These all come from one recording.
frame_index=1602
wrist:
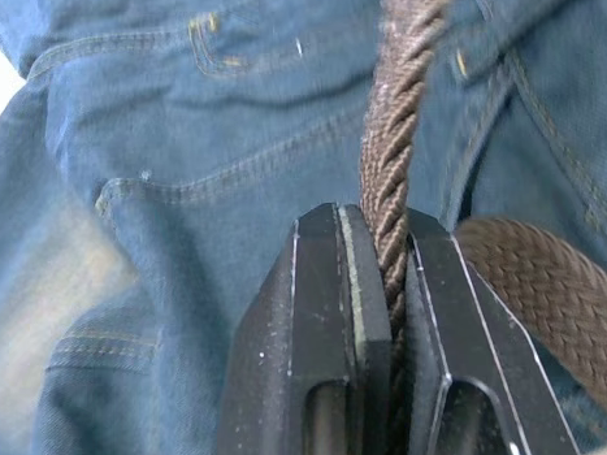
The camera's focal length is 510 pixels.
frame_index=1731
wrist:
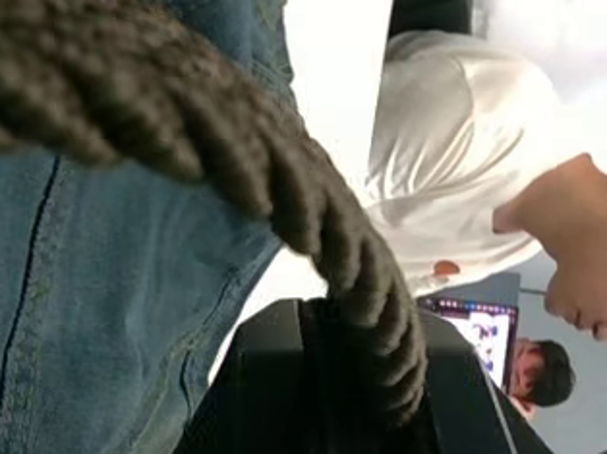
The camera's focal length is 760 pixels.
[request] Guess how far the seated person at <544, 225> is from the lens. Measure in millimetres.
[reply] 903 millimetres
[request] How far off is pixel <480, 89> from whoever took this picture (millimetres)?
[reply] 852 millimetres
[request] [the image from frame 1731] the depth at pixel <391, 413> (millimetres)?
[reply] 66 millimetres
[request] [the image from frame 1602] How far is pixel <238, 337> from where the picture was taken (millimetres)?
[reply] 65 millimetres
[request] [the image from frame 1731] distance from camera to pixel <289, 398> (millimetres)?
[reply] 68 millimetres
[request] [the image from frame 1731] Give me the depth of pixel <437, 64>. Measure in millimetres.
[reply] 865 millimetres
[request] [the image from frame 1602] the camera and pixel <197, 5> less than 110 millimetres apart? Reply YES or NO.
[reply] NO
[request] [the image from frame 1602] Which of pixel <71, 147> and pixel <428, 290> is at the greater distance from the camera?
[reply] Pixel <71, 147>
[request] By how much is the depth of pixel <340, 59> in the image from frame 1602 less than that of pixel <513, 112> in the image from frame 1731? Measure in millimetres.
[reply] 660 millimetres
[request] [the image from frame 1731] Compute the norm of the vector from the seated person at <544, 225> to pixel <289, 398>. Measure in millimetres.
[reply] 883 millimetres
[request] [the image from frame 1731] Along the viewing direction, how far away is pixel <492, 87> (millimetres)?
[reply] 851 millimetres
